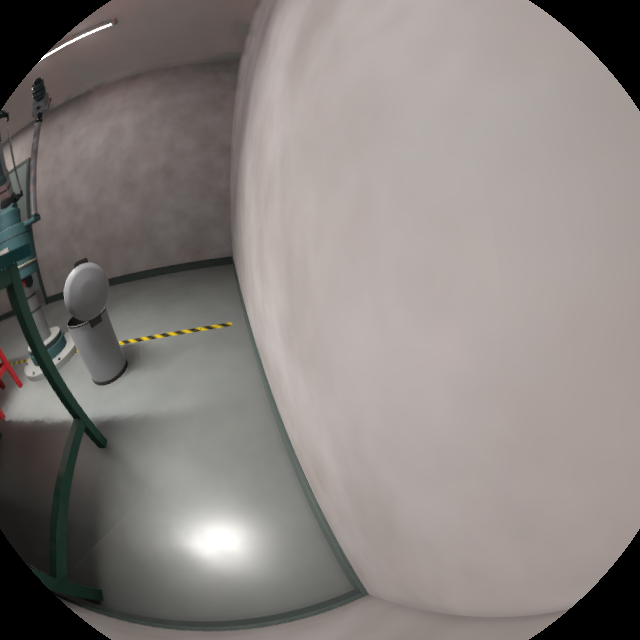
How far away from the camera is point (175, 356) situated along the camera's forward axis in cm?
105.0

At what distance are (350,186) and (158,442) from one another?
936mm

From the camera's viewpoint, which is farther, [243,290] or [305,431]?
[243,290]

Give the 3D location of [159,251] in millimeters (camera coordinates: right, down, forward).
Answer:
(-1884, -804, 2166)

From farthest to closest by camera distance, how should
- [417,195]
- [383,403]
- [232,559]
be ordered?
1. [232,559]
2. [383,403]
3. [417,195]

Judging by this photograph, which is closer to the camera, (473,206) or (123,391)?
(473,206)

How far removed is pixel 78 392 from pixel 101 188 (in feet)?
7.85

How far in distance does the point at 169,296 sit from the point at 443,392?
2164 mm

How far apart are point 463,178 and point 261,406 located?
0.91 meters

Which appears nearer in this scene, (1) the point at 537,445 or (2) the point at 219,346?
(1) the point at 537,445

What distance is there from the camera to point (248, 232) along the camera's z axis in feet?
2.43

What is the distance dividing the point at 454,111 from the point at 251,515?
0.79 m

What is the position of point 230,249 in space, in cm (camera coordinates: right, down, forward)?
(-107.5, -84.7, 253.8)

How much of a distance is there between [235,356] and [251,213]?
727 millimetres

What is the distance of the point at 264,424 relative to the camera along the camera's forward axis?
761 mm

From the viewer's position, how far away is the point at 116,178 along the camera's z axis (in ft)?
4.96

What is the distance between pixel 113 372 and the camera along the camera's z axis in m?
0.80

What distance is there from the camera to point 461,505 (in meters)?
0.08

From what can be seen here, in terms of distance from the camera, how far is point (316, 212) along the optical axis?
0.20 meters

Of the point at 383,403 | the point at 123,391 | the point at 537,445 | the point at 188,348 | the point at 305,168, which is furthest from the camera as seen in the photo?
the point at 188,348

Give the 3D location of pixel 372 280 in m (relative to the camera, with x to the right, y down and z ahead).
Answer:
(0.033, -0.025, 0.141)

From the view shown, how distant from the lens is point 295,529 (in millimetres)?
436

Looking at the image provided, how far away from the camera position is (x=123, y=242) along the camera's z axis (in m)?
1.90
